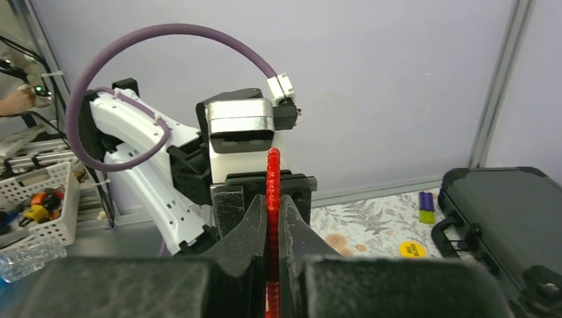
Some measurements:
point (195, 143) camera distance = 379mm
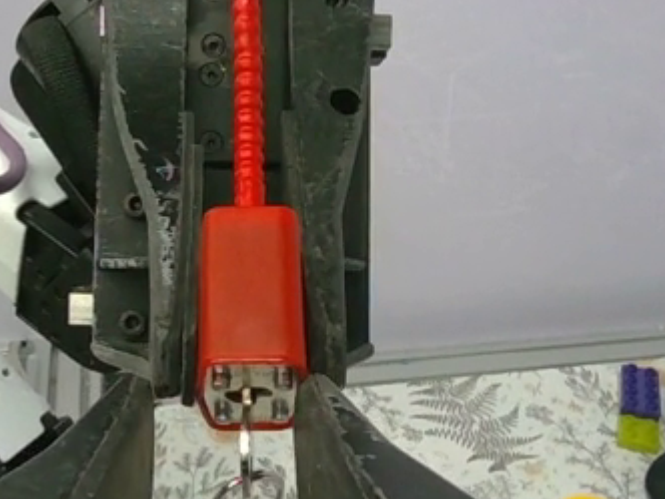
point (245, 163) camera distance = 161mm
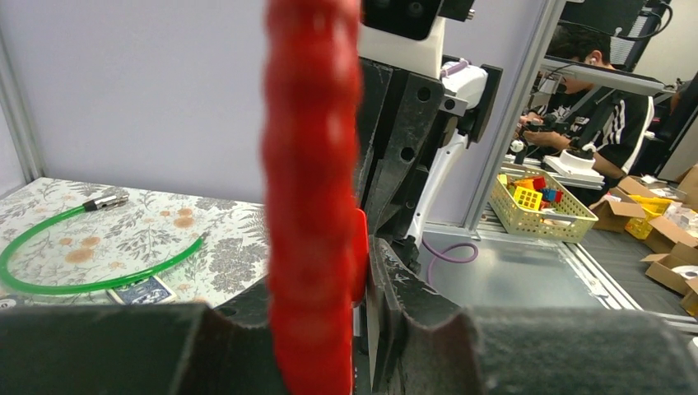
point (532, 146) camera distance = 1334mm
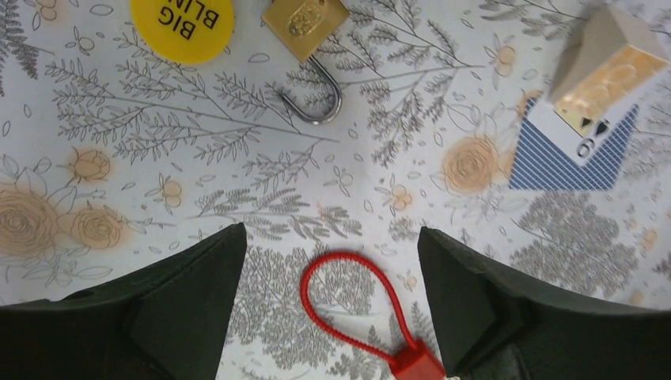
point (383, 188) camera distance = 224mm
